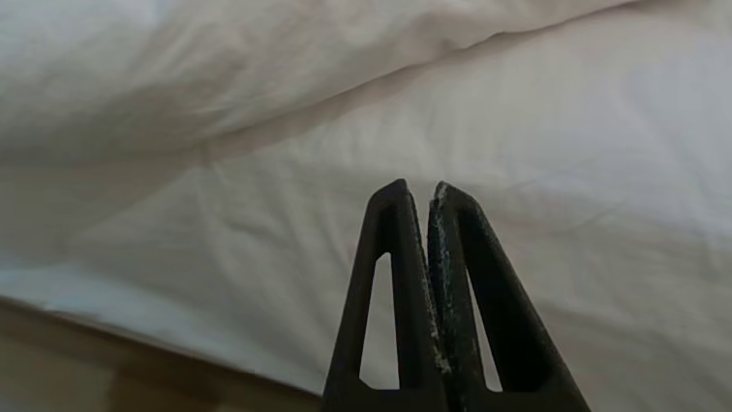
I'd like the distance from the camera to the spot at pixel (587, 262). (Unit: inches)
13.4 in.
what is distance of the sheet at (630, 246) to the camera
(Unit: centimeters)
33.2 cm.
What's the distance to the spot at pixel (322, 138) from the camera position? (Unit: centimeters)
36.6 cm.
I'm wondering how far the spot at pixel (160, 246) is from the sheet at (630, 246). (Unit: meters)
0.315 m.
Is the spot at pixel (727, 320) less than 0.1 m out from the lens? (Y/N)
N.
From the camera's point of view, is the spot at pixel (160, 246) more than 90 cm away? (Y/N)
N.
